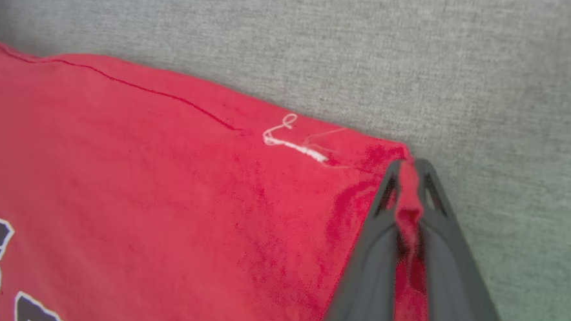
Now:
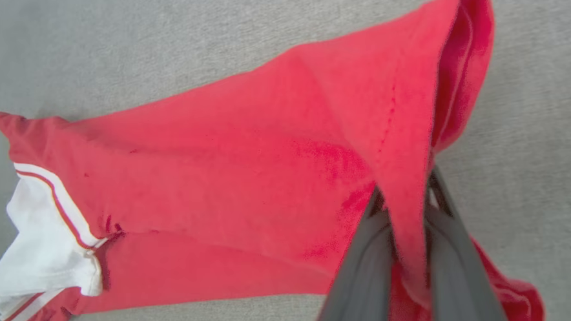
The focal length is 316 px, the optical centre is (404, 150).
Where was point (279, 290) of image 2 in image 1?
out of view
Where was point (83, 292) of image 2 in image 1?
out of view
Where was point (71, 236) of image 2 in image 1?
out of view
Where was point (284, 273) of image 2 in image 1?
out of view
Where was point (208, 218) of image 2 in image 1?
out of view
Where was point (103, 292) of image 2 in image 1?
out of view
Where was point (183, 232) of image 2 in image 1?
out of view
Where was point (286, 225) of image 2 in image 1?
out of view
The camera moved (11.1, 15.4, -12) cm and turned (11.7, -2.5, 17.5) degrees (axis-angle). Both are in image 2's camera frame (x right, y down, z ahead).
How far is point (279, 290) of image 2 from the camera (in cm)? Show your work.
In image 1: out of view, so can't triangulate
Depth by eye ≈ 20.6 cm
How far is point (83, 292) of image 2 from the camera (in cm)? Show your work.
In image 1: out of view, so can't triangulate
Depth by eye ≈ 23.3 cm
